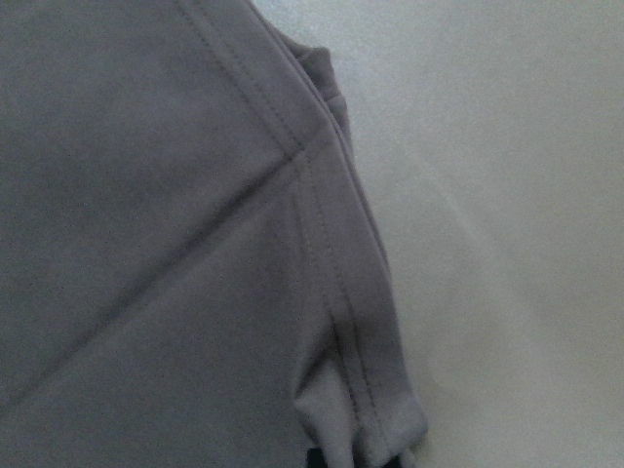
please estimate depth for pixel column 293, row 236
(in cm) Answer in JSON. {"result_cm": 15.5}
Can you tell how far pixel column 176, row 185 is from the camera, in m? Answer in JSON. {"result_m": 0.161}
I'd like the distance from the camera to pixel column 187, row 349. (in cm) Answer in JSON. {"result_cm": 15.6}
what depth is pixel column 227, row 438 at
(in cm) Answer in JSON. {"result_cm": 15.4}
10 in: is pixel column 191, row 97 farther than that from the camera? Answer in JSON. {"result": false}
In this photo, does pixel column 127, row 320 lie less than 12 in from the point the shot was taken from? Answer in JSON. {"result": true}
